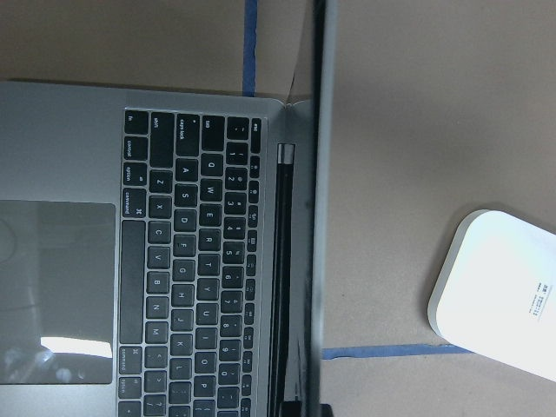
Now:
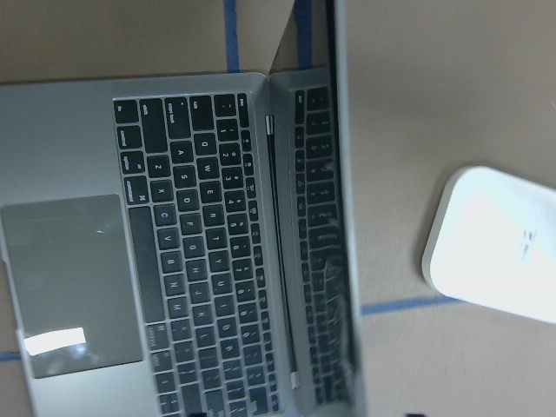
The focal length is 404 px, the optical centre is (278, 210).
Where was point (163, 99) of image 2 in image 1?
[176, 114]
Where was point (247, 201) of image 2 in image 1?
[246, 230]
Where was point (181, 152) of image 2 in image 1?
[185, 170]
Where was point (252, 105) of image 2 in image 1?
[265, 131]
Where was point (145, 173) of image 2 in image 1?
[146, 186]
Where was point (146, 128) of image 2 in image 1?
[154, 141]
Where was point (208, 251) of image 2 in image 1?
[197, 277]
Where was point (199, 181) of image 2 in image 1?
[200, 202]
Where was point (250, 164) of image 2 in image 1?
[256, 192]
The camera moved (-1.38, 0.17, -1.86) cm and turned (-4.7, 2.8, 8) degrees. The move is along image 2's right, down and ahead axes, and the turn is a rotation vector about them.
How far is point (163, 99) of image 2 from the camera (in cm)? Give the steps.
Match in image 1: (176, 114)
Lens distortion: small
Without the rotation = (176, 114) rotated by (4.7, -2.8, -8) degrees = (137, 94)
Disparity in x = 137 - 163 = -26 px
Pixels from centre = 137 - 278 = -141 px
Depth = (focal length * move right - pixels from centre * move ahead) / disparity = (404 * (-1.38) - (-141) * (-1.86)) / (-26) = (-557.52 - 262.26) / (-26) = -819.78 / (-26) = 31.5 cm
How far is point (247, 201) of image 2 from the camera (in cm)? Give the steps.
Match in image 1: (246, 230)
Lens distortion: small
Without the rotation = (246, 230) rotated by (4.7, -2.8, -8) degrees = (227, 203)
Disparity in x = 227 - 247 = -20 px
Pixels from centre = 227 - 278 = -51 px
Depth = (focal length * move right - pixels from centre * move ahead) / disparity = (404 * (-1.38) - (-51) * (-1.86)) / (-20) = (-557.52 - 94.86) / (-20) = -652.38 / (-20) = 32.6 cm
